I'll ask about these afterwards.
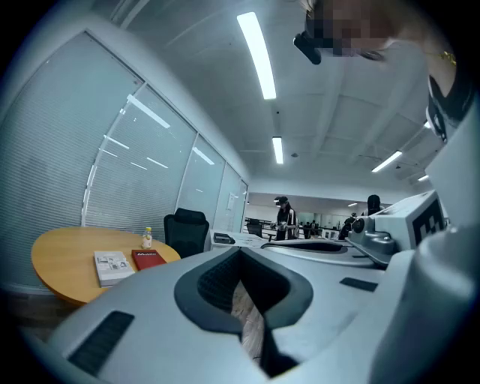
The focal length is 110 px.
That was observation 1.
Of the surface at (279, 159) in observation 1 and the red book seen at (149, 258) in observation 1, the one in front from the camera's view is the red book seen at (149, 258) in observation 1.
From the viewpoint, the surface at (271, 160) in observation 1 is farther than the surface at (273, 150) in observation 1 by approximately 0.62 metres.
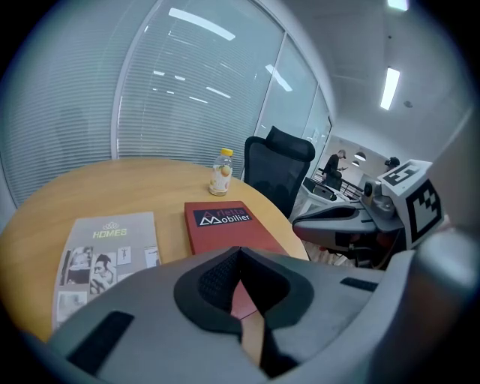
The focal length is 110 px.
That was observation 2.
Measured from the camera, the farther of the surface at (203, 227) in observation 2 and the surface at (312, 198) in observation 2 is the surface at (312, 198) in observation 2.
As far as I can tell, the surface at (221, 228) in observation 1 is 2.74 metres from the camera.
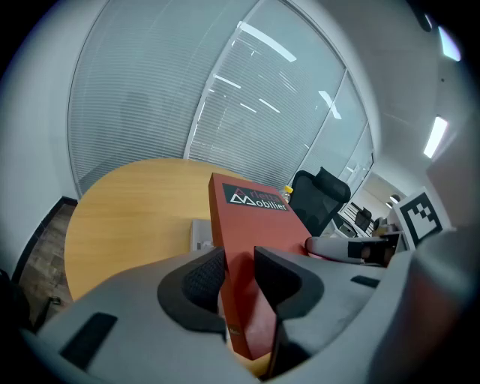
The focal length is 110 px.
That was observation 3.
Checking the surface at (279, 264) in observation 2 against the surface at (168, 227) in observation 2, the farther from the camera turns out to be the surface at (168, 227) in observation 2.
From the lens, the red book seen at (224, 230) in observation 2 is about 0.22 metres away.
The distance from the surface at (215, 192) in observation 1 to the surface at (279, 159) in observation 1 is 1.98 metres.
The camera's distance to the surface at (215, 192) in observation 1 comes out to 2.39 metres.
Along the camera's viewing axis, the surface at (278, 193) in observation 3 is 0.21 metres out.
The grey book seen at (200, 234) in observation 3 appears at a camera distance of 0.26 metres.
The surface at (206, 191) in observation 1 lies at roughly 2.13 metres from the camera.
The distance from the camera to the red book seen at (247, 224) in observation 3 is 0.13 metres.
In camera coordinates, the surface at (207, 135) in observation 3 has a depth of 0.73 metres.
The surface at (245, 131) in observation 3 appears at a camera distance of 0.78 metres.
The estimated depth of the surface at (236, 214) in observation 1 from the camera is 3.54 metres.
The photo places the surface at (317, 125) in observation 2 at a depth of 1.80 metres.
